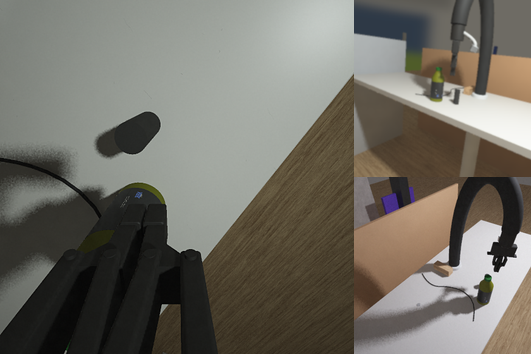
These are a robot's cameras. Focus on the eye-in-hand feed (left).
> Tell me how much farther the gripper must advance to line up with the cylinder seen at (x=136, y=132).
7.0 centimeters
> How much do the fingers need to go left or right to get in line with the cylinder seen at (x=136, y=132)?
1.8 centimeters left
